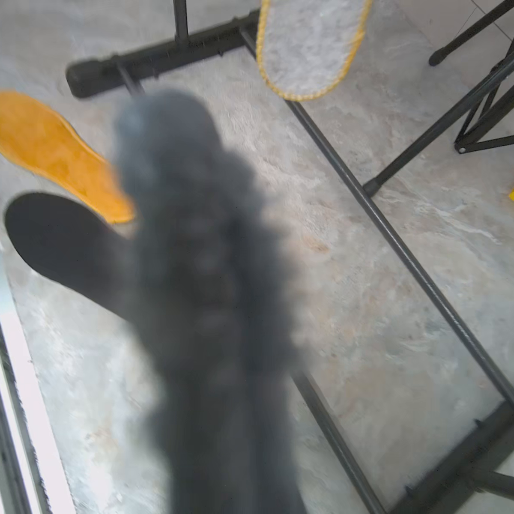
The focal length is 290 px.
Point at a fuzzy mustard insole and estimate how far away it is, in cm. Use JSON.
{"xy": [29, 132], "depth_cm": 36.0}
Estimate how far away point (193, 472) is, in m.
0.068
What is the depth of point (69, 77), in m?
0.376
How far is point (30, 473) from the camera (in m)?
0.251
